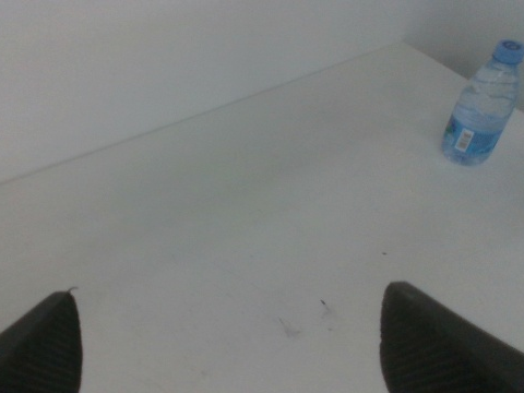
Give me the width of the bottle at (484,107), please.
6.2 centimeters
